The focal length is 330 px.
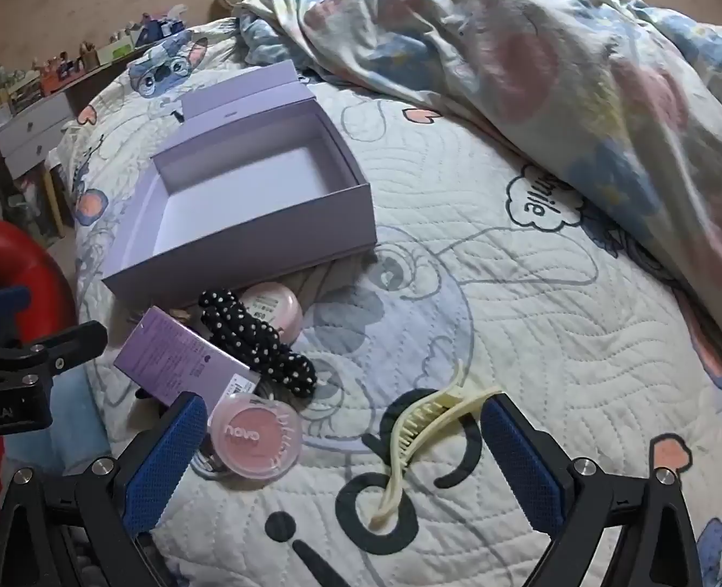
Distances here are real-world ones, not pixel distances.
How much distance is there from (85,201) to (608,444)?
0.656 metres

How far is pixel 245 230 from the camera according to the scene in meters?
0.216

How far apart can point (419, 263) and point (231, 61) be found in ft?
2.799

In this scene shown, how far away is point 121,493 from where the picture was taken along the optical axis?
5.1 cm

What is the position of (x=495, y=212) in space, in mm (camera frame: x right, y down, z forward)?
(129, -78, 295)

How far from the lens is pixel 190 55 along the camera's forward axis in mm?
641

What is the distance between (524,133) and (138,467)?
42.4 cm

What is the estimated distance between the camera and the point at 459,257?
0.269 meters

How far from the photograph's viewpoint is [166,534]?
14.0 centimetres

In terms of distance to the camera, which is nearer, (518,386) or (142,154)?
(518,386)

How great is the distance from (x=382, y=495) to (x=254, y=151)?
393mm

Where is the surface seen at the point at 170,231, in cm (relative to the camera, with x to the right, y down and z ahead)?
(-20.5, -6.8, 31.4)

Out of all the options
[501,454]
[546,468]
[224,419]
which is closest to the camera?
[546,468]

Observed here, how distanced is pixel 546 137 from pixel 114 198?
1.822ft

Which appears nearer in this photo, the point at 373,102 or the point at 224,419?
the point at 224,419

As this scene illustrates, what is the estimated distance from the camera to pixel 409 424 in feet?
0.597

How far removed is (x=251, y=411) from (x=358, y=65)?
0.557m

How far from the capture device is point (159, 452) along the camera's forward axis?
7.0 cm

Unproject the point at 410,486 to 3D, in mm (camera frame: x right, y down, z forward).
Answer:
(30, 113, 171)

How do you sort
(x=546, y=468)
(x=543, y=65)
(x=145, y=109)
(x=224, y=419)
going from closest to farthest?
(x=546, y=468) < (x=224, y=419) < (x=543, y=65) < (x=145, y=109)

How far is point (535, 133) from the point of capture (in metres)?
0.306

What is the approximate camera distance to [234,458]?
0.161 metres

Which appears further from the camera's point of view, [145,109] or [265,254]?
[145,109]
